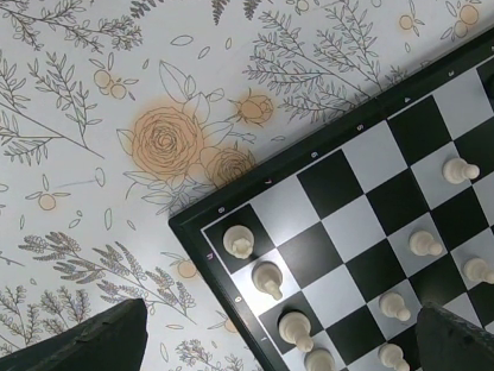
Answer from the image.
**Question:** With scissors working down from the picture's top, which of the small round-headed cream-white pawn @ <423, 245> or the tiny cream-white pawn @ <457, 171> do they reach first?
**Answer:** The tiny cream-white pawn.

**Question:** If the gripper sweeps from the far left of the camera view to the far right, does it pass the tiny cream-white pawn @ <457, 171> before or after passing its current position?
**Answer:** After.

